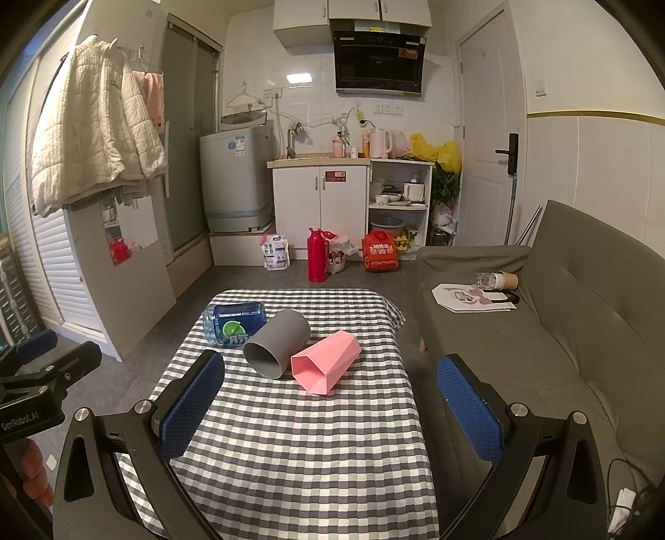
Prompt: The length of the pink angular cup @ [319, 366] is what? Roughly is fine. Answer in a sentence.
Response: In the real world, the longest dimension of the pink angular cup @ [319, 366] is about 4 in.

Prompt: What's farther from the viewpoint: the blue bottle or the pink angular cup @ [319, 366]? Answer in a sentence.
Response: Of the blue bottle and the pink angular cup @ [319, 366], the more remote from the camera is the blue bottle.

